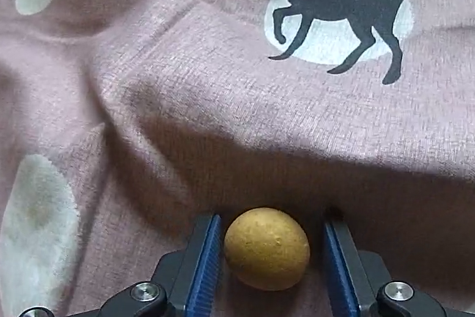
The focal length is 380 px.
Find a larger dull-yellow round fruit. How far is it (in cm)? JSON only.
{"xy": [268, 253], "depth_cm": 10.5}
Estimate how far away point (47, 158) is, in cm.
11.9
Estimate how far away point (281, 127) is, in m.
0.112
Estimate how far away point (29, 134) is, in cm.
13.2
